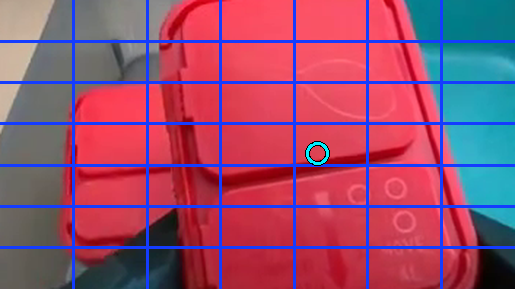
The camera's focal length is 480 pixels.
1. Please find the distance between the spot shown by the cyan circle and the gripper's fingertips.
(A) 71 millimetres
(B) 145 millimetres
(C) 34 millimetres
(C)
